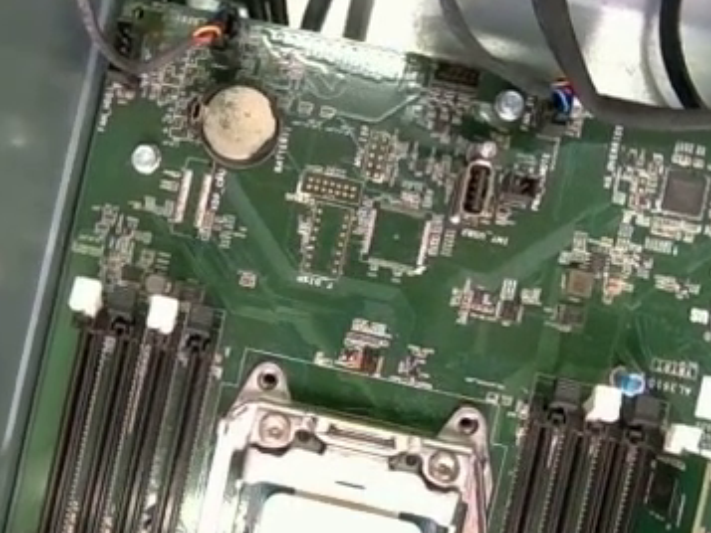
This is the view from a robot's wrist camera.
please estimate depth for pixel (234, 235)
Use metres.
0.216
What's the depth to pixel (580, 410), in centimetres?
20.9
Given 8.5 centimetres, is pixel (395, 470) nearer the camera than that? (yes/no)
No.
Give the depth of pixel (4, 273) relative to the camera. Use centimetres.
18.4
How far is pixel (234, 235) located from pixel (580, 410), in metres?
0.104
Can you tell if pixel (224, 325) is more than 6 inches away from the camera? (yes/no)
Yes.
